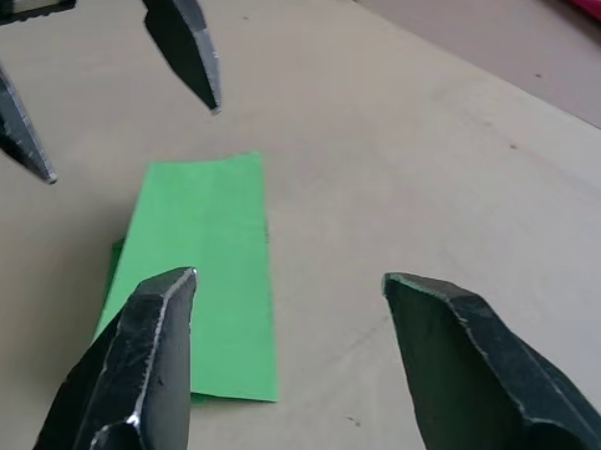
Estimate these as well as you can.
Between the point at x=194, y=243 and the point at x=580, y=209, which is further from where the shot was taken? Reply in plain English. The more distant is the point at x=580, y=209.
Between the point at x=280, y=174 and the point at x=191, y=45, which is further from where the shot was taken? Reply in plain English. The more distant is the point at x=280, y=174.
Between the point at x=235, y=206 and the point at x=274, y=429, which is further from where the shot was taken? Reply in plain English. The more distant is the point at x=235, y=206.
Range to the point at x=113, y=208? Reply in plain English. Roughly 237 mm.
How far do you reckon the point at x=274, y=429 is from the point at x=191, y=45? Reply in plain English. About 148 mm.
